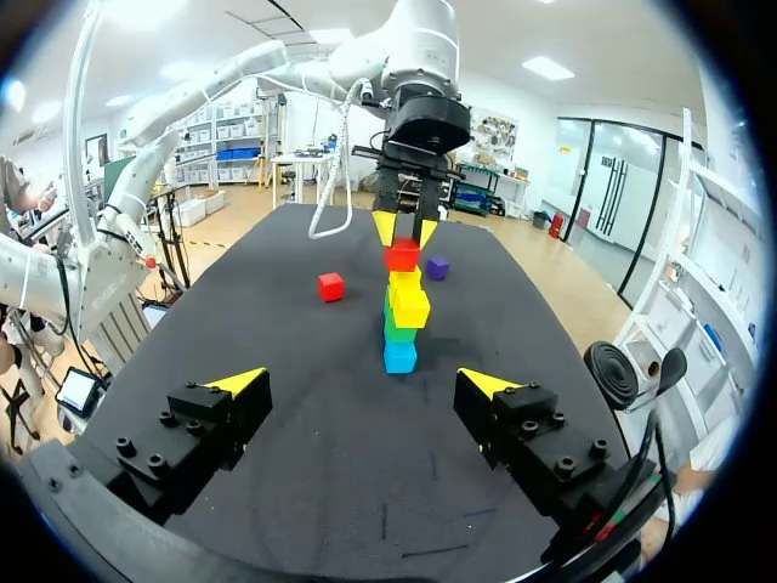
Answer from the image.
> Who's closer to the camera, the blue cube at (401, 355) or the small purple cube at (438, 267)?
the blue cube
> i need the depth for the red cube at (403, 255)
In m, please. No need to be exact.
0.27 m
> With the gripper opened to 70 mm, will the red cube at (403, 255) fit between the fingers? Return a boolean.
true
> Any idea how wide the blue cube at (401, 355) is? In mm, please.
37 mm
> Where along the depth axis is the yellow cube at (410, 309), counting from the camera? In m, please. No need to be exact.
0.25 m
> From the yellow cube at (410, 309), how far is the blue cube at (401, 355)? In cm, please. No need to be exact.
6 cm
